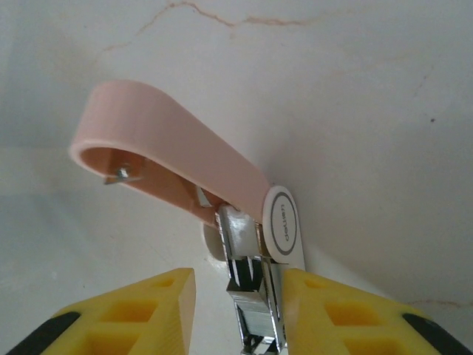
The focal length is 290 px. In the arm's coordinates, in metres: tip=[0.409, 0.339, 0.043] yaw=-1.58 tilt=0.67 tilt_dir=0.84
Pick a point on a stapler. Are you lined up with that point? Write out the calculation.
Stapler: pixel (178, 148)
Going straight down, the gripper lands at: (243, 278)
Gap right in the picture ≈ 0.004 m
Gap up in the picture ≈ 0.041 m
Picture right, in the arm's axes = (cos(yaw), sin(yaw)) = (cos(-1.58), sin(-1.58)) = (-0.009, -1.000)
Picture up, in the arm's axes = (-sin(yaw), cos(yaw)) = (1.000, -0.009)
Move = gap right × picture right + gap up × picture up = 0.004 × (-0.009, -1.000) + 0.041 × (1.000, -0.009) = (0.041, -0.004) m
Target = tip + move = (0.409, 0.339) + (0.041, -0.004) = (0.450, 0.335) m
Distance to move = √(0.041² + (-0.004)²) = 0.041 m
Lined up (within 0.02 m)? 0.041 ≥ 0.02, so no
